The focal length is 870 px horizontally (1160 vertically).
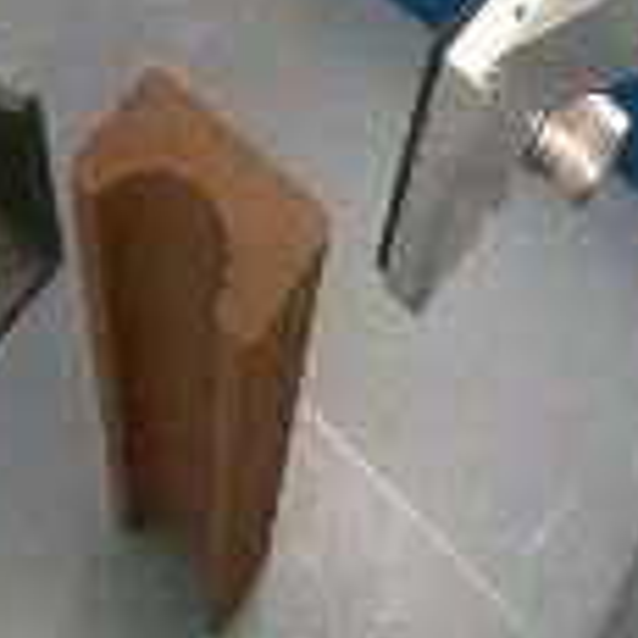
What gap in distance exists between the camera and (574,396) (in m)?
0.338

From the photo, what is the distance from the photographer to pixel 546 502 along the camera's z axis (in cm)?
32.1

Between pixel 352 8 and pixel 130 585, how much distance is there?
8.67 inches

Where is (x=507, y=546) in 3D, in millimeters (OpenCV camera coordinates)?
(62, 56, 313)

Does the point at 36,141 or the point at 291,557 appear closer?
the point at 36,141

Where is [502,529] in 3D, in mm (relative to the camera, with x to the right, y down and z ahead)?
(60, 53, 315)

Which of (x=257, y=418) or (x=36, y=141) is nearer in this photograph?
(x=257, y=418)

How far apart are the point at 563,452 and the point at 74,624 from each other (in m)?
0.176

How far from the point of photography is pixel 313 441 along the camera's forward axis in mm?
317

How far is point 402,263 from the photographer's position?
14.6 centimetres

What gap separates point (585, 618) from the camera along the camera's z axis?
1.011 feet

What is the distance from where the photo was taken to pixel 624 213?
0.373m

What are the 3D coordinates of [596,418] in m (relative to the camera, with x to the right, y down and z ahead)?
(0.098, 0.026, 0.336)

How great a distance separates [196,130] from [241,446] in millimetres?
52

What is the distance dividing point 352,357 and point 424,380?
2.7 centimetres

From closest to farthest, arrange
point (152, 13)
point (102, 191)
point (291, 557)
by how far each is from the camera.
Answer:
1. point (102, 191)
2. point (291, 557)
3. point (152, 13)

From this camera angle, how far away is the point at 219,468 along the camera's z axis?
199 mm

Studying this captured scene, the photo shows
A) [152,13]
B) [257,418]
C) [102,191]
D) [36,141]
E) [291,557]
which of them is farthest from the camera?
[152,13]

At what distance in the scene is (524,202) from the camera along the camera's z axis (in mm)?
369

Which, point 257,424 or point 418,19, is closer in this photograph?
point 257,424

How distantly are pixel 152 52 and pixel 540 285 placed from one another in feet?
0.584

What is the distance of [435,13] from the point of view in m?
0.394

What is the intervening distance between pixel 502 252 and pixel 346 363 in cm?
7.5
